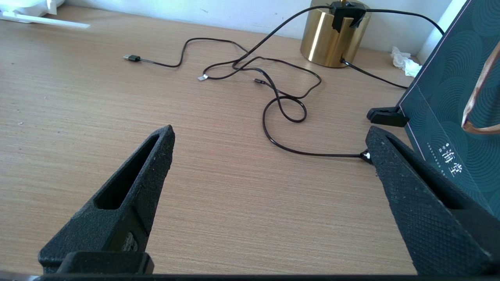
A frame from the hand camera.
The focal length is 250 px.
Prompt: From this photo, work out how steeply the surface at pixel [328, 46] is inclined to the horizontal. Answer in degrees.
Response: 88 deg

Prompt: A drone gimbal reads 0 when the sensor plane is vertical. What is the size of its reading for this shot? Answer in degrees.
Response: 48 deg

